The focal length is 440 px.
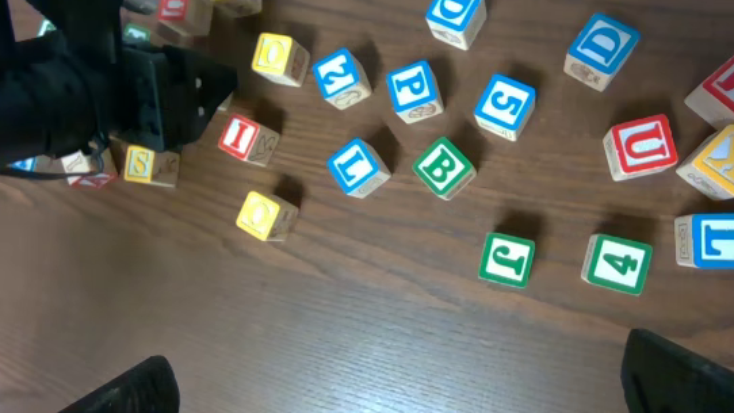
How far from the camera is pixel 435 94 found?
0.296 m

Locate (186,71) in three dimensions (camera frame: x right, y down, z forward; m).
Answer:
(-0.121, -0.091, 0.302)

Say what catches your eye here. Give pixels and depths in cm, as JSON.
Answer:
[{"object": "blue-framed cube", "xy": [721, 241], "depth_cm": 23.2}]

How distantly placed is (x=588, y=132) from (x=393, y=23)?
0.166m

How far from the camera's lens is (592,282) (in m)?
0.254

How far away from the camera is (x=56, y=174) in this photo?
0.436 m

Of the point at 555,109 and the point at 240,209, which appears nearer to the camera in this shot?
the point at 555,109

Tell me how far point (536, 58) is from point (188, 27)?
11.46 inches

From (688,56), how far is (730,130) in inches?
2.56

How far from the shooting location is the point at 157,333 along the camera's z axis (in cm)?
39.7

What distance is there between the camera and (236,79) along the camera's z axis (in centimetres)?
37.0

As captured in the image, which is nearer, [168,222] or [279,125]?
[279,125]

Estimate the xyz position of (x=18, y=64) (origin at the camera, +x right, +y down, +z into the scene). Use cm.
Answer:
(-19.0, -7.7, 24.7)

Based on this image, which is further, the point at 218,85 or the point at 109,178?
the point at 109,178

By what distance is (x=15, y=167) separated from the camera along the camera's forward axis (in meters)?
0.426

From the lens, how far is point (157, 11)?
42.6 centimetres

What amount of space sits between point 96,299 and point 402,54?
0.363m

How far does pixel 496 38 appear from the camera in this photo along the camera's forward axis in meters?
0.315
